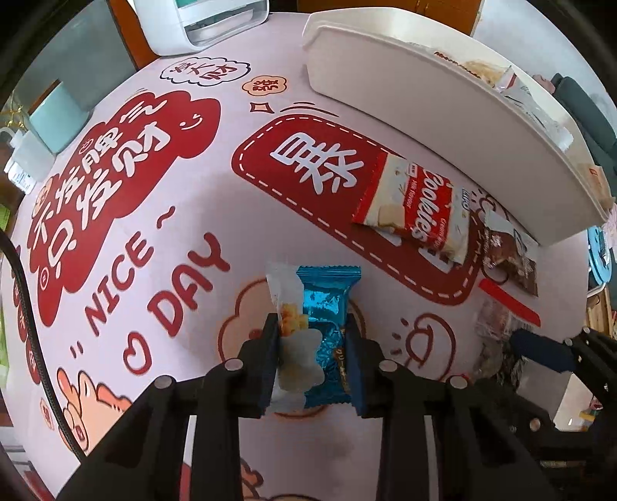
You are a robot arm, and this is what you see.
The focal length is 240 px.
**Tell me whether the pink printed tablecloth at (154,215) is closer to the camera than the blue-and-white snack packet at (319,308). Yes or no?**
no

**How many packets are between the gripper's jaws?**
There is one packet between the jaws.

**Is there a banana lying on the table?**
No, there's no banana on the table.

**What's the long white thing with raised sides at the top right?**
It's a white bin with some wrapped packets in it.

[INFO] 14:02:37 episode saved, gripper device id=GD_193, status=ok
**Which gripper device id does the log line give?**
GD_193

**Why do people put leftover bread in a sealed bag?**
It keeps the bread from drying out and going stale as quickly.

